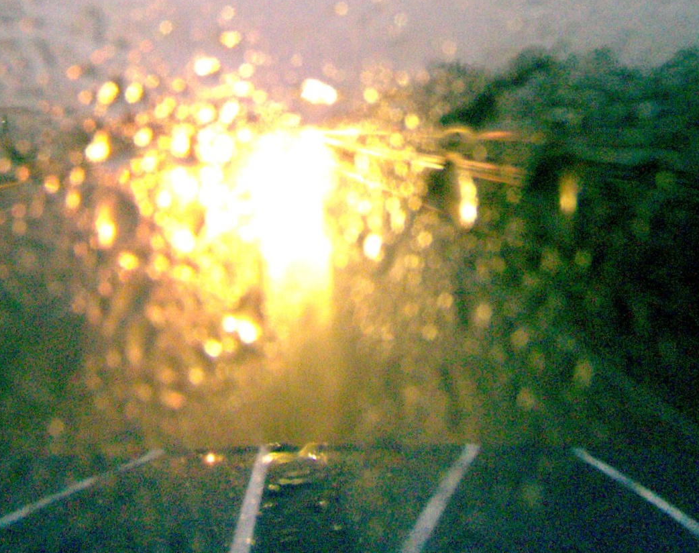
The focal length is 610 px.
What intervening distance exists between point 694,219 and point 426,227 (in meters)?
4.84

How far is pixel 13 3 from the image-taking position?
2088 cm

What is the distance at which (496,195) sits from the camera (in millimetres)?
11816

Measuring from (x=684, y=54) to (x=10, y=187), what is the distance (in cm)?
6959

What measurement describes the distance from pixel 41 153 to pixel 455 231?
843 inches

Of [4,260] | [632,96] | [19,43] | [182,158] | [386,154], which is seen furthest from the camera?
[632,96]

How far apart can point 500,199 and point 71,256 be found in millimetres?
7681

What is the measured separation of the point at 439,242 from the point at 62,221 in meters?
7.28

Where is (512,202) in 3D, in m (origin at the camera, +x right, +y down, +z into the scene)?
(2.98, -1.45, 11.91)

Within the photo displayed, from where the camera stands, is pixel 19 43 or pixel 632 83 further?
pixel 632 83

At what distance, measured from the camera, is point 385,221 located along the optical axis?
432 inches

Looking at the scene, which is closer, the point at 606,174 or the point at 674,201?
the point at 674,201

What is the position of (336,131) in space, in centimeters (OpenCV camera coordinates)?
(-110, -1064, 4444)

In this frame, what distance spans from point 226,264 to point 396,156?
11.8 meters

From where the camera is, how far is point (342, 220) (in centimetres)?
1126

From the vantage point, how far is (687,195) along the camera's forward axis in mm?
6497

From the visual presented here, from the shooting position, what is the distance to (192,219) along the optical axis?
452 inches

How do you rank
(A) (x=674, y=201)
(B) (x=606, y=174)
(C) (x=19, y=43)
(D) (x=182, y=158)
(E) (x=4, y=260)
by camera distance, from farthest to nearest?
1. (D) (x=182, y=158)
2. (C) (x=19, y=43)
3. (B) (x=606, y=174)
4. (E) (x=4, y=260)
5. (A) (x=674, y=201)

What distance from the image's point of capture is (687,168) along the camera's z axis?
6.41 meters

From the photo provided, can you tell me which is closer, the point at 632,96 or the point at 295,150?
the point at 295,150

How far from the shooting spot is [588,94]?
203 feet

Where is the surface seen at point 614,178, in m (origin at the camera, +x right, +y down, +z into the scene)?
(3.12, -1.22, 7.75)

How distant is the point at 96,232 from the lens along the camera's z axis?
10.1m
